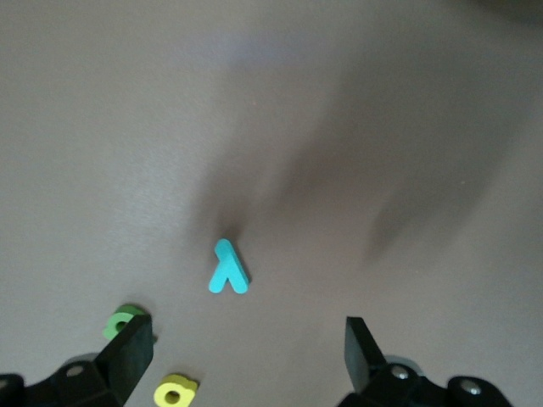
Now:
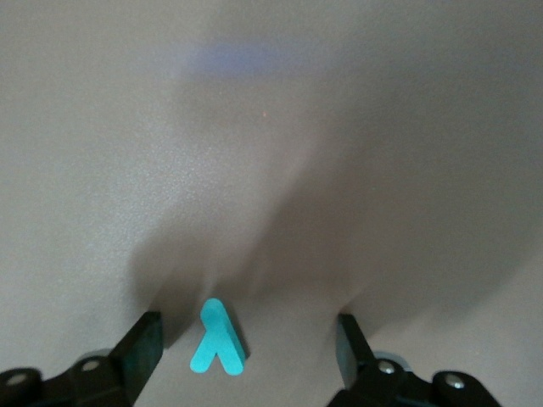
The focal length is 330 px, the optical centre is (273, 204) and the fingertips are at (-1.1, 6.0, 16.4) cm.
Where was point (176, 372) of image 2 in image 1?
[198, 292]
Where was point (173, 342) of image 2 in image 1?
[194, 269]
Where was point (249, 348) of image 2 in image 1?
[251, 275]
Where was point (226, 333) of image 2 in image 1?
[234, 263]
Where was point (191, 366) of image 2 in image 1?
[209, 288]
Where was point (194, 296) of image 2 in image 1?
[210, 237]
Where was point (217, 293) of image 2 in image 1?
[227, 235]
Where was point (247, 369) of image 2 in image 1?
[250, 290]
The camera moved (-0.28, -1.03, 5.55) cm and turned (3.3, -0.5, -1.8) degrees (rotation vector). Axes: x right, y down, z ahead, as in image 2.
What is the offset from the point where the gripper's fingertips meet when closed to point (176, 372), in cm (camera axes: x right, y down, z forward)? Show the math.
Same point in image 1: (198, 292)
Lens distortion: small
With the camera's turn undone = (198, 292) rotated by (-3.3, 0.5, 1.8) degrees = (197, 310)
Disparity in y = 310 - 372 = -62 px
Pixels from centre = 310 - 204 = 106 px
Depth = (focal length × move down - pixels from centre × move ahead) / disparity = (330 × (-1.03) - 106 × 5.55) / (-62) = (-339.9 - 588.3) / (-62) = -928.2 / (-62) = 15.0 cm
Right of the camera = (x - centre x) × depth / focal length = (176 - 273) × 15.0 / 330 = -4.4 cm
Down from the camera = (y - centre y) × depth / focal length = (372 - 204) × 15.0 / 330 = 7.6 cm
Offset = (right, down, depth) - fingertips = (-4.4, 7.6, 15.0) - (-1.1, 6.0, 16.4) = (-3.3, 1.6, -1.4) cm
Between the fingers? maybe
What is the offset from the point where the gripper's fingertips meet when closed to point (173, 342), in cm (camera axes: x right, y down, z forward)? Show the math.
Same point in image 1: (194, 269)
Lens distortion: small
With the camera's turn undone = (194, 269) rotated by (-3.3, 0.5, 1.8) degrees = (194, 286)
Disparity in y = 286 - 342 = -56 px
Pixels from centre = 286 - 204 = 82 px
Depth = (focal length × move down - pixels from centre × move ahead) / disparity = (330 × (-1.03) - 82 × 5.55) / (-56) = (-339.9 - 455.1) / (-56) = -795 / (-56) = 14.2 cm
Right of the camera = (x - centre x) × depth / focal length = (173 - 273) × 14.2 / 330 = -4.3 cm
Down from the camera = (y - centre y) × depth / focal length = (342 - 204) × 14.2 / 330 = 5.9 cm
Offset = (right, down, depth) - fingertips = (-4.3, 5.9, 14.2) - (-1.1, 6.0, 16.4) = (-3.2, -0.1, -2.2) cm
Between the fingers? maybe
